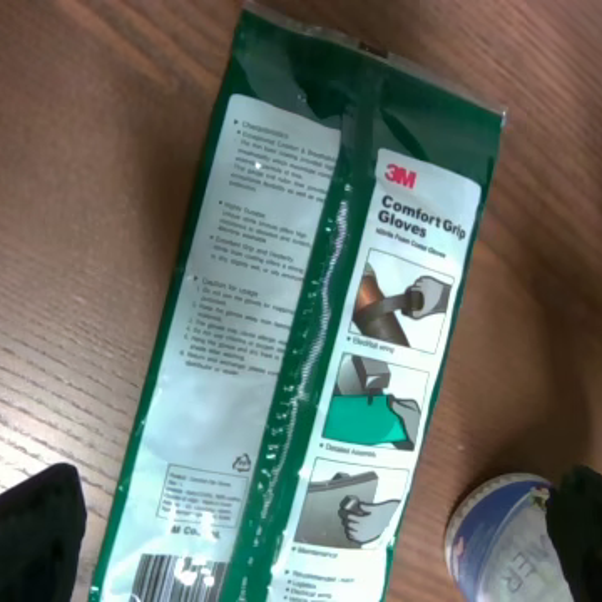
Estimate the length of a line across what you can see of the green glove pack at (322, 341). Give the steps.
True size: about 13.2 cm
Edges: (166, 301), (440, 371)
Size in the image = sqrt((440 - 166)^2 + (371 - 301)^2) = 283 px
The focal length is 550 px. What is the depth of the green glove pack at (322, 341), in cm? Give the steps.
Distance = focal length * true size / size in the image = 550 * 13.2 / 283 = 25.7 cm
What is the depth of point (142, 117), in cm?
22.8
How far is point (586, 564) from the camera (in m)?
0.084
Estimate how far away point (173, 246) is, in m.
0.234
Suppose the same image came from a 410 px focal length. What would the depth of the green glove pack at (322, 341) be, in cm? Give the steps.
Distance = focal length * true size / size in the image = 410 * 13.2 / 283 = 19.1 cm
